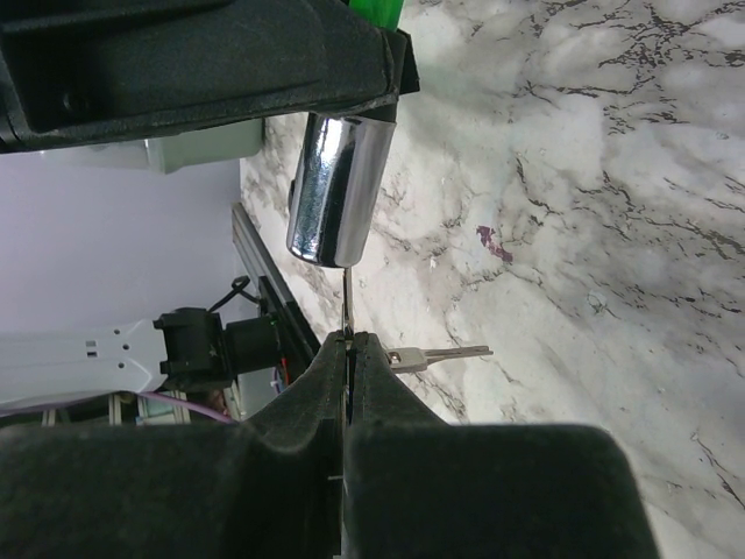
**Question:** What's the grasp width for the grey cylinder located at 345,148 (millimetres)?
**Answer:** The physical width of the grey cylinder located at 345,148 comes out to 21 mm.

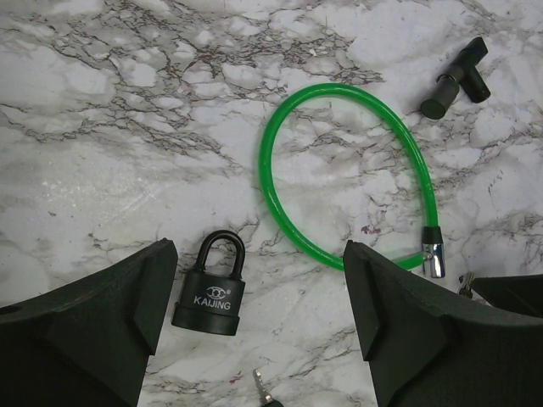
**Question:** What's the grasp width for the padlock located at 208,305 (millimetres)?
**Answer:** The physical width of the padlock located at 208,305 comes out to 52 mm.

